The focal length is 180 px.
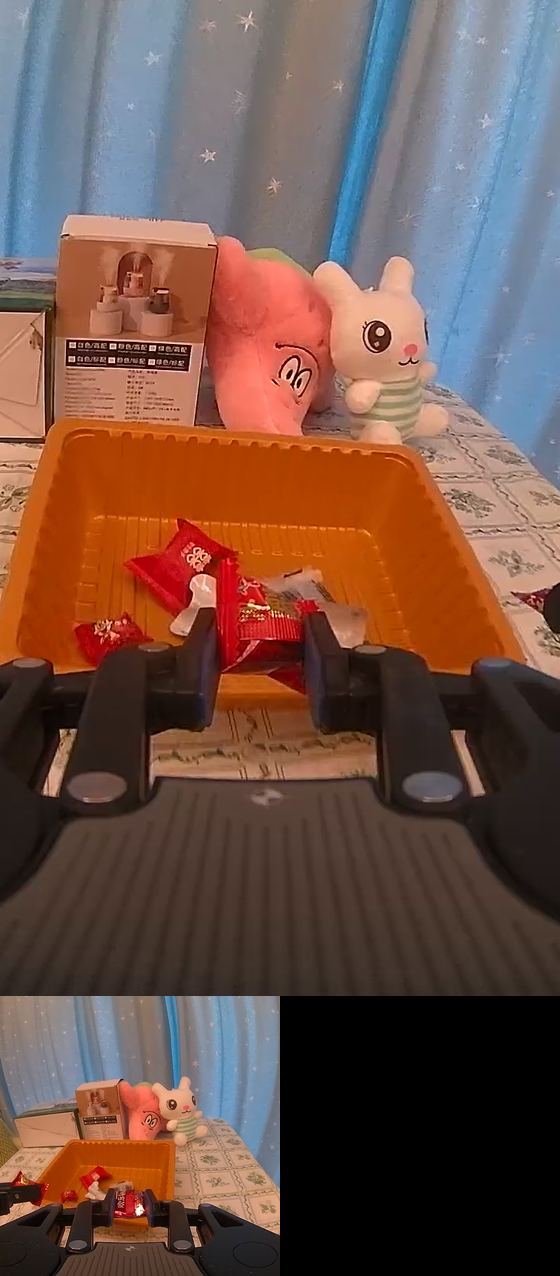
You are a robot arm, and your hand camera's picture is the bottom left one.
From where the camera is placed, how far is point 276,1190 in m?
0.308

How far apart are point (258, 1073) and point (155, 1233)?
698mm

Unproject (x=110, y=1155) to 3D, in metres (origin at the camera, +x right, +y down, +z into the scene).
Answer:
(-0.072, 0.049, 0.434)

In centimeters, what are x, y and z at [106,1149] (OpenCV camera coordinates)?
(-8.2, 3.4, 43.1)

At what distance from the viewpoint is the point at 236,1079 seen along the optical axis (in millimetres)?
634

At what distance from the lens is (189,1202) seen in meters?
0.327

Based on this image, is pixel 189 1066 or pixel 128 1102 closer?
pixel 128 1102

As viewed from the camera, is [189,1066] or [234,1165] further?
[189,1066]

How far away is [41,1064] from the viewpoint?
34.33 inches

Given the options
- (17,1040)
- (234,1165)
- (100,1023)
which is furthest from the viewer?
(17,1040)

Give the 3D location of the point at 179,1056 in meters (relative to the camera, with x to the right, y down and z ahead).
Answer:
(0.149, -0.301, 0.616)

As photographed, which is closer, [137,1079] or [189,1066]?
[189,1066]

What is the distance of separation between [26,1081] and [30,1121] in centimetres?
67.8

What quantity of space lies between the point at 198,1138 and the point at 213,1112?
0.198 m

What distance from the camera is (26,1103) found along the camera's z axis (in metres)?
1.093

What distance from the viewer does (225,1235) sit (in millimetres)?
56

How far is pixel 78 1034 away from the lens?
0.753m

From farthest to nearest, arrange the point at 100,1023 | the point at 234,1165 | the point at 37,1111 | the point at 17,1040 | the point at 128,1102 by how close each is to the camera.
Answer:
the point at 17,1040
the point at 100,1023
the point at 37,1111
the point at 128,1102
the point at 234,1165

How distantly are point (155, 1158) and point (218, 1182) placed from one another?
0.157 meters

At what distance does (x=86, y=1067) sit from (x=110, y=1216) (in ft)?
2.930

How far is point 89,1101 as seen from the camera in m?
0.519

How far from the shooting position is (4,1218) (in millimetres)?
296

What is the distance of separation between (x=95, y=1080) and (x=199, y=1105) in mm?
525
